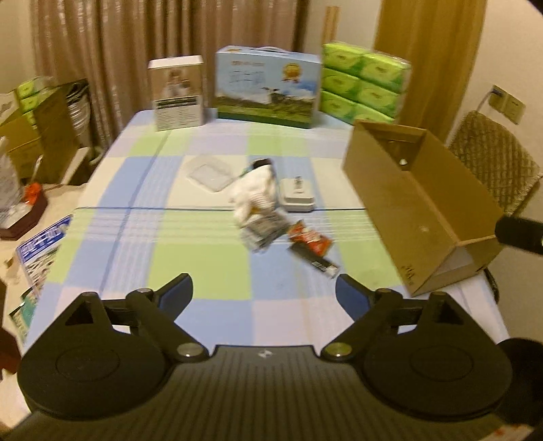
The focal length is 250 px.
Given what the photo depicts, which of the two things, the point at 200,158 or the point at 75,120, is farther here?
the point at 75,120

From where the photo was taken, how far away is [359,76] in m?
0.63

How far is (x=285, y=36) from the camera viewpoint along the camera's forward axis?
4.053 ft

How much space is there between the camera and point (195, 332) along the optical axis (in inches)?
11.29

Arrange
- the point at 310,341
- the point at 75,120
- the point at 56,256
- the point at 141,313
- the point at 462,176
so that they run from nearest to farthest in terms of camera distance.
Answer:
the point at 141,313
the point at 310,341
the point at 56,256
the point at 462,176
the point at 75,120

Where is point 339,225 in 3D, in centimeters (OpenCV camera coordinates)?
(13.3, 1.7, 44.3)

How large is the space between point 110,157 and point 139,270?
0.35 m

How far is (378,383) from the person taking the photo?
0.04 m

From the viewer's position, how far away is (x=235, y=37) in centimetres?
118.9

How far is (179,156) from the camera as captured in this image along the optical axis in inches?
21.66

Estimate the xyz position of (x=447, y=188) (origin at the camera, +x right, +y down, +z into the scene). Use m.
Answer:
(0.414, -0.062, 0.465)

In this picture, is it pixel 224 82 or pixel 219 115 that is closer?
pixel 224 82

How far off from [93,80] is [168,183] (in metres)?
1.35

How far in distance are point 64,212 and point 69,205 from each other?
1.45 inches

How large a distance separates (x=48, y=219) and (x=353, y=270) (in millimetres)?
1029

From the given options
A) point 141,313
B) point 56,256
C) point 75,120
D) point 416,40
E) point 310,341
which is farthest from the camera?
point 75,120

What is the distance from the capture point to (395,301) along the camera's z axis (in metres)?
0.09

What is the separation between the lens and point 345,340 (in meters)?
0.07

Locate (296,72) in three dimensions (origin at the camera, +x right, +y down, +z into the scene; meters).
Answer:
(0.082, -0.372, 0.581)

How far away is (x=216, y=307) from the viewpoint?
316 millimetres

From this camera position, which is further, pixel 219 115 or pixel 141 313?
pixel 219 115

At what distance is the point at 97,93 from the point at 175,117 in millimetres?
1142

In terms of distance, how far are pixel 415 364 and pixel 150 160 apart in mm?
595
